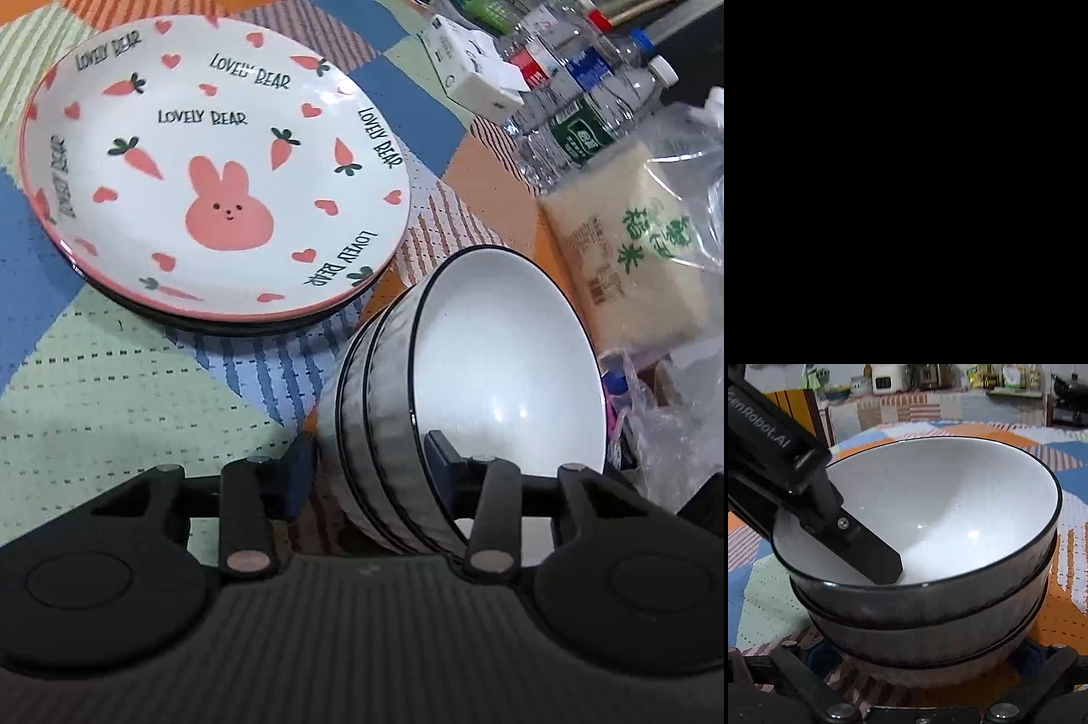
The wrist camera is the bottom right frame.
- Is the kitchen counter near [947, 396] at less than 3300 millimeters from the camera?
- yes
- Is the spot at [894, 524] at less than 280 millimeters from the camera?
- yes
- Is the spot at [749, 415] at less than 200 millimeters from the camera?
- yes
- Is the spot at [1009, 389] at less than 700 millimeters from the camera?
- no
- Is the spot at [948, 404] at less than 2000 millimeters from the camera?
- yes
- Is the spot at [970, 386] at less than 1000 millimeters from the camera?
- no
